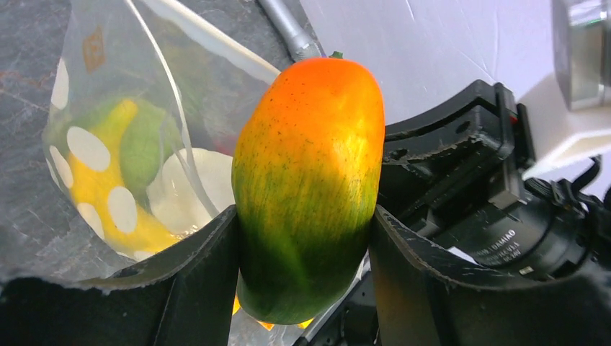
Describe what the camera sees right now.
Black gripper fingers hold an orange and green fruit upright, with a clear bag, a yellow item with white dots and part of a black robot arm behind it.
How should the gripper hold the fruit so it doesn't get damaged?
Gently, with light even pressure.
The mango at pixel column 310, row 173: how wide? [metres]
0.055
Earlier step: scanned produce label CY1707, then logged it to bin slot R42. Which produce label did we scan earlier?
CY1707
